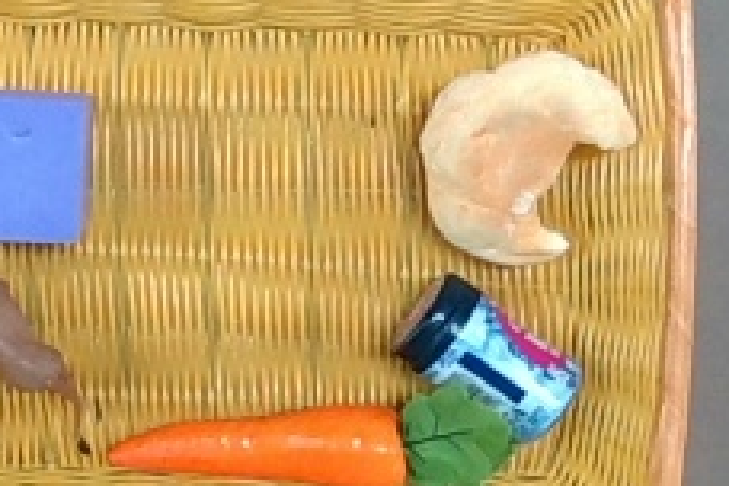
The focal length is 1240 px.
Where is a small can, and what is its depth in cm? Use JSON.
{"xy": [490, 359], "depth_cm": 55.9}
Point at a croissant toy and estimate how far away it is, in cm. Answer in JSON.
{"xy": [522, 145], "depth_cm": 53.8}
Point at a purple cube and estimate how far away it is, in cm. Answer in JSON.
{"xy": [17, 164], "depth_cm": 53.7}
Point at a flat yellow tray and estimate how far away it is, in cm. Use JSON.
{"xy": [634, 244], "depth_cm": 55.6}
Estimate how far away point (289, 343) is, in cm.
60.2
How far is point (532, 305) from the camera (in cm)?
58.9
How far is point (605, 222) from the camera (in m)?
0.57
